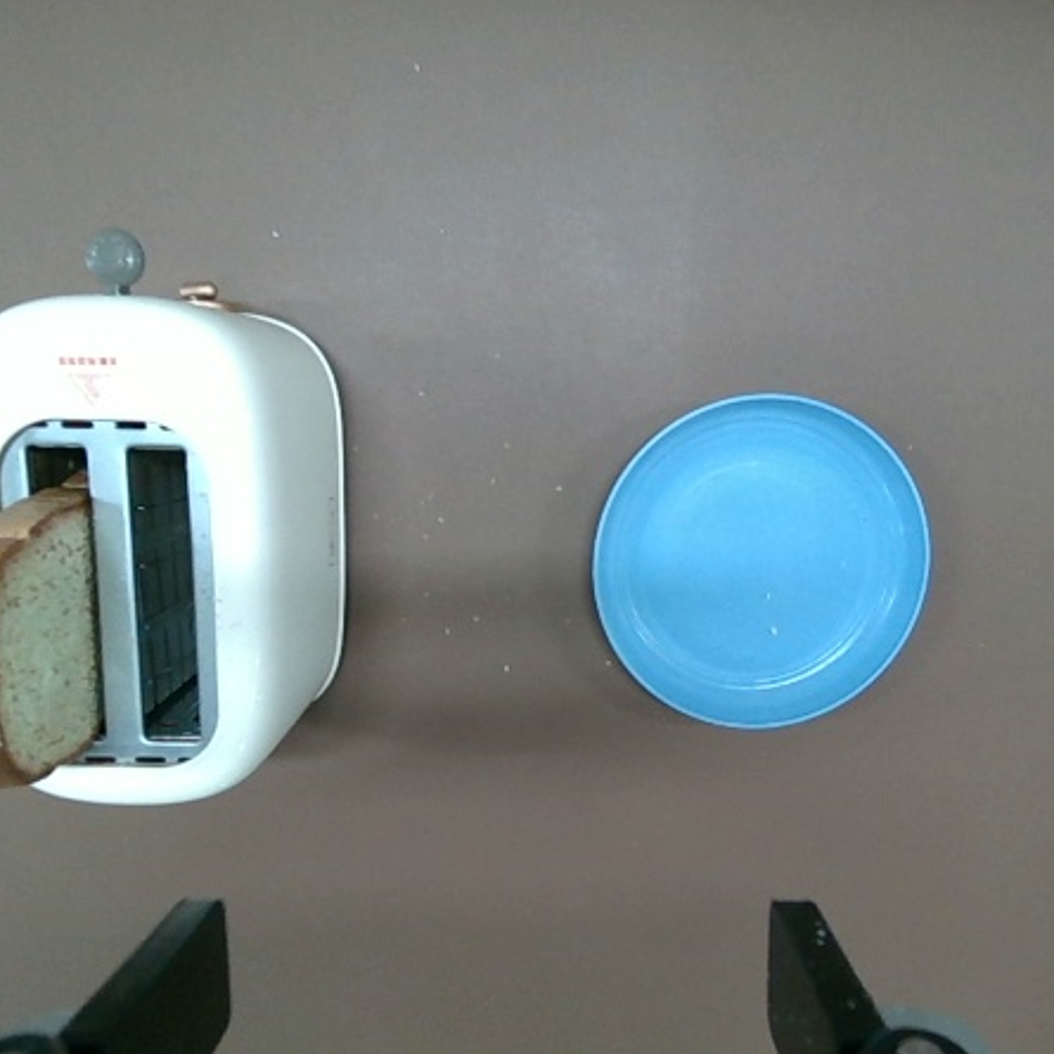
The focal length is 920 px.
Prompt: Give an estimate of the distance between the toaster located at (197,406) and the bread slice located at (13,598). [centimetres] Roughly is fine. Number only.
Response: 10

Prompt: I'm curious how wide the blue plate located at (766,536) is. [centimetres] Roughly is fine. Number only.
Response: 20

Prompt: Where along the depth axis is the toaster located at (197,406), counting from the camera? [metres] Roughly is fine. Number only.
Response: 0.38

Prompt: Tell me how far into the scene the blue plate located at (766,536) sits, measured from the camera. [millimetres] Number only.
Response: 550

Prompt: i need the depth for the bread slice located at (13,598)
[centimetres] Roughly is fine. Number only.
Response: 33

